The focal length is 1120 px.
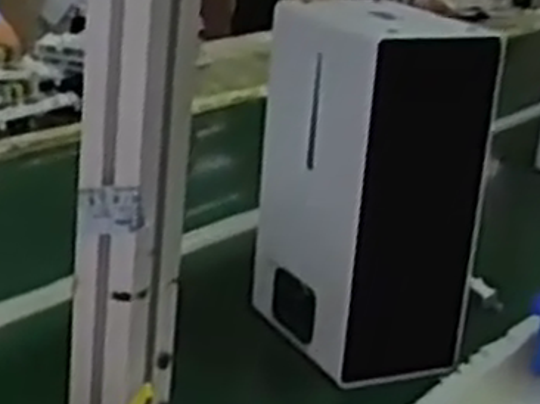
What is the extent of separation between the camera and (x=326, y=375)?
1118mm

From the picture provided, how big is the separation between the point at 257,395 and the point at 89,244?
2.216ft

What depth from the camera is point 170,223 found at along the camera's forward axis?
58.0 centimetres

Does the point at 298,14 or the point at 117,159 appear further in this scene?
the point at 298,14

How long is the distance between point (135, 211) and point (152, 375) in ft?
0.329

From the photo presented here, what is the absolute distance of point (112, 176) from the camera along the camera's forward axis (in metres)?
0.560

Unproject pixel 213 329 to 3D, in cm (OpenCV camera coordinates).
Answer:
(-6.6, 14.9, 130.4)

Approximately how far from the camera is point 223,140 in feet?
7.239

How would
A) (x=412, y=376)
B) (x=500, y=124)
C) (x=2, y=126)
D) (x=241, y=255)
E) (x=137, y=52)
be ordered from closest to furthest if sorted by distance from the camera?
1. (x=137, y=52)
2. (x=412, y=376)
3. (x=241, y=255)
4. (x=2, y=126)
5. (x=500, y=124)

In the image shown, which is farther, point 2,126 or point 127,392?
point 2,126

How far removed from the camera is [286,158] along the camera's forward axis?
45.93 inches

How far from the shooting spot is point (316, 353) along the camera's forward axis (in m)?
1.132

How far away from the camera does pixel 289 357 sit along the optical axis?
1.174 m

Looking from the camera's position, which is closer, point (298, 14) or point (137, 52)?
point (137, 52)

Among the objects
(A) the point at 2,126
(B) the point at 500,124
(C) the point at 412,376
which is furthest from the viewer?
(B) the point at 500,124

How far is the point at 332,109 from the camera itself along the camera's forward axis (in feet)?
3.577

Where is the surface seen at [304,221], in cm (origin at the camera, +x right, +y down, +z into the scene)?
(3.5, 2.0, 114.0)

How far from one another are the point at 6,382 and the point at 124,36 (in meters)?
0.441

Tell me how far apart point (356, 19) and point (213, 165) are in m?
1.133

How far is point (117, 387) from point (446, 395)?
1.786ft

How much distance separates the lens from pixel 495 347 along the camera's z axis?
1208 mm

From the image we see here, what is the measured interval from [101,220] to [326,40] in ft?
1.910

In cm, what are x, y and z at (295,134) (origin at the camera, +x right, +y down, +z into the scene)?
(2.6, -6.8, 114.8)
